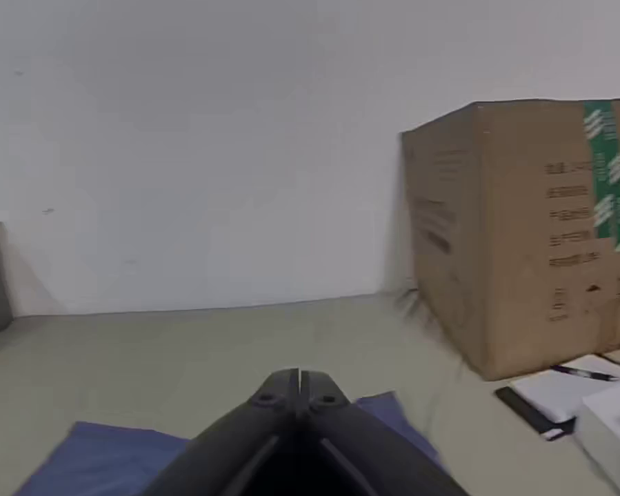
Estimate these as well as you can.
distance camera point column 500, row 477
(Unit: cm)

Approximately 42 cm.

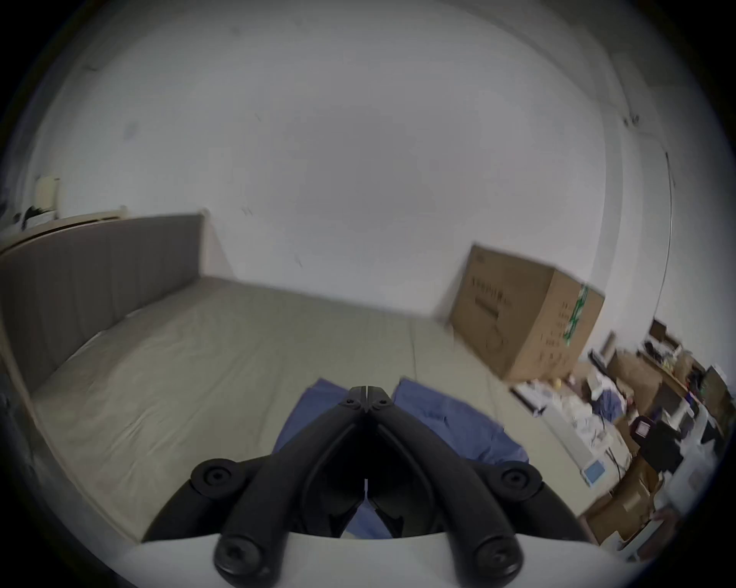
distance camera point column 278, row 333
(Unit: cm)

Approximately 71 cm.

